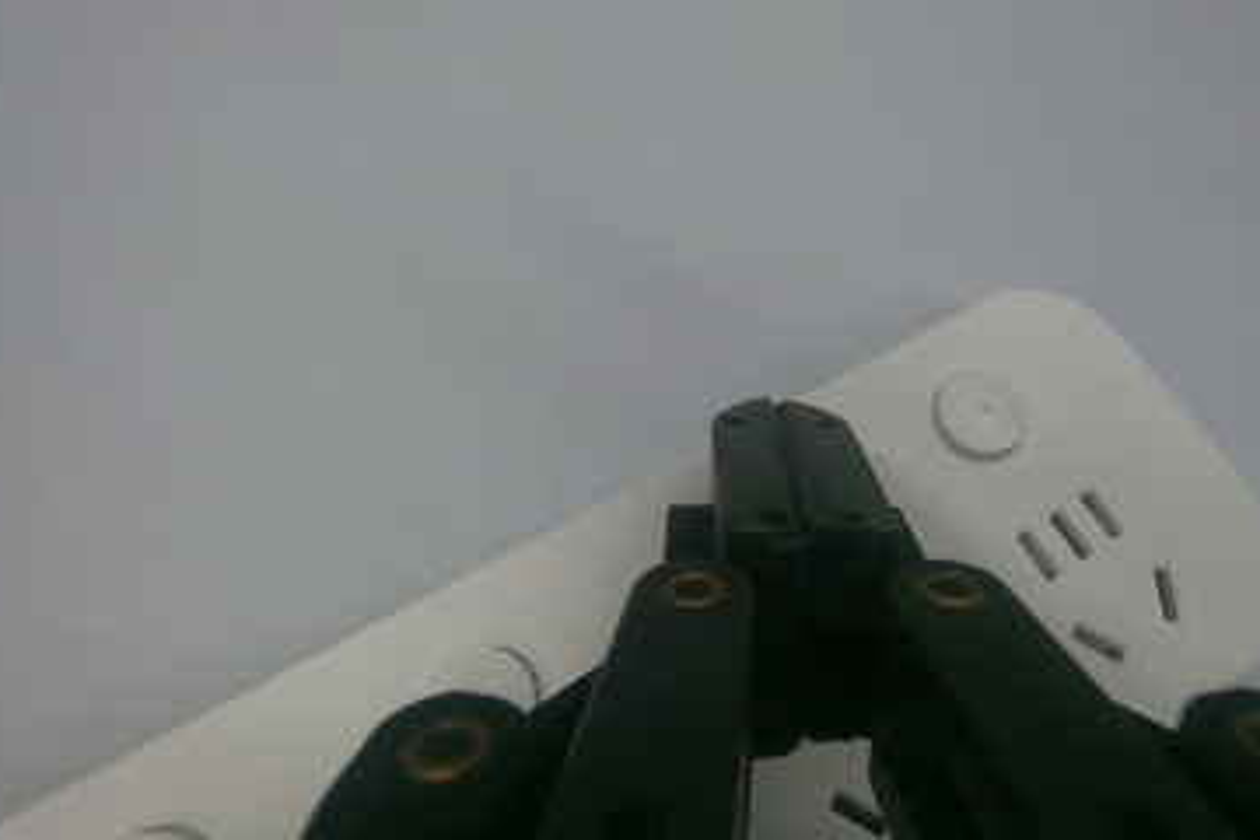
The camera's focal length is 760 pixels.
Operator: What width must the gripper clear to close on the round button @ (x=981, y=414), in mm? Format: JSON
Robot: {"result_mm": 14}
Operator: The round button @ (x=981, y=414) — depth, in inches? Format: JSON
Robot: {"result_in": 4.7}
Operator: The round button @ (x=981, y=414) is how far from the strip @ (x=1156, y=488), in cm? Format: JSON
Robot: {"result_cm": 3.0}
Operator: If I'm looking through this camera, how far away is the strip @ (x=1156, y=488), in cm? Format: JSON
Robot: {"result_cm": 11.9}
